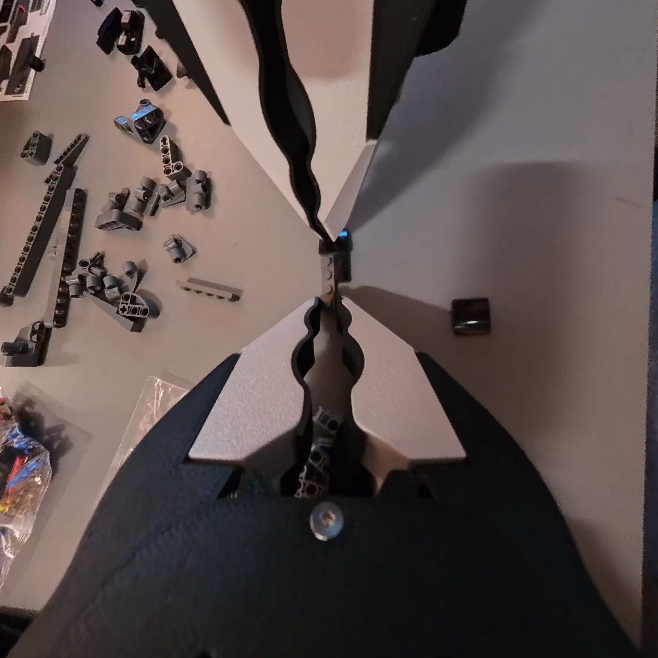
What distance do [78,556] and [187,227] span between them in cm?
18.0

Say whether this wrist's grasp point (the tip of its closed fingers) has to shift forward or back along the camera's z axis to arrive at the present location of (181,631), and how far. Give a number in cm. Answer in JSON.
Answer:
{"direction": "back", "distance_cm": 11.4}

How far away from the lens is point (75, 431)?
18.1 centimetres

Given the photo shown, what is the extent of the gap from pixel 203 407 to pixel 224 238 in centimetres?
13.2

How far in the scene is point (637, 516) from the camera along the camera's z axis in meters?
0.115

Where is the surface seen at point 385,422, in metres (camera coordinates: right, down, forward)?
(0.014, 0.024, 0.071)

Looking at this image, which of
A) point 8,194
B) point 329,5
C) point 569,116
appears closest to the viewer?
point 329,5

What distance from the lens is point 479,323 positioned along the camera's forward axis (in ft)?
0.438

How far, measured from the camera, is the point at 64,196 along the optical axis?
0.209m

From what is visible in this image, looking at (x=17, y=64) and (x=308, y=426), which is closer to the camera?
(x=308, y=426)

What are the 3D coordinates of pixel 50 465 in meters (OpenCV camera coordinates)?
(-0.183, 0.090, 0.181)

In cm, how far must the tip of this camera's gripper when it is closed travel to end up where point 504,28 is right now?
18.1

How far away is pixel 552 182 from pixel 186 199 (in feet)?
0.693

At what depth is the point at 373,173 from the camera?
16.0 centimetres

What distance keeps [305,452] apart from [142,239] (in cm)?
19.2

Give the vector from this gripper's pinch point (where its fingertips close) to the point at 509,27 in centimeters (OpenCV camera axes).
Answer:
(10.0, -15.2, 0.2)

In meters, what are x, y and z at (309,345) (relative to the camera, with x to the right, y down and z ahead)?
(-0.007, 0.006, 0.103)

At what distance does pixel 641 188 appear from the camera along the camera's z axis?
0.427ft

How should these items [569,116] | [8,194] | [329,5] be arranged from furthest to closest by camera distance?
1. [8,194]
2. [569,116]
3. [329,5]

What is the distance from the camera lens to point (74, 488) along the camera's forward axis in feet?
0.575

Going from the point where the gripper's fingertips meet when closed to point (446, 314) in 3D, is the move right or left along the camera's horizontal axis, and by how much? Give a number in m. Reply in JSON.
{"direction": "right", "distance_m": 0.060}

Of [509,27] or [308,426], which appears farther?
[509,27]

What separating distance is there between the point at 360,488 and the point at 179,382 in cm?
12.1

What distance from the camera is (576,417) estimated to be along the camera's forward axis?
0.124 meters

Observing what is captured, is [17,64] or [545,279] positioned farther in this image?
[17,64]

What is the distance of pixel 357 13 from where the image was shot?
66 millimetres

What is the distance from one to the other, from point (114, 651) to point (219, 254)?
171mm
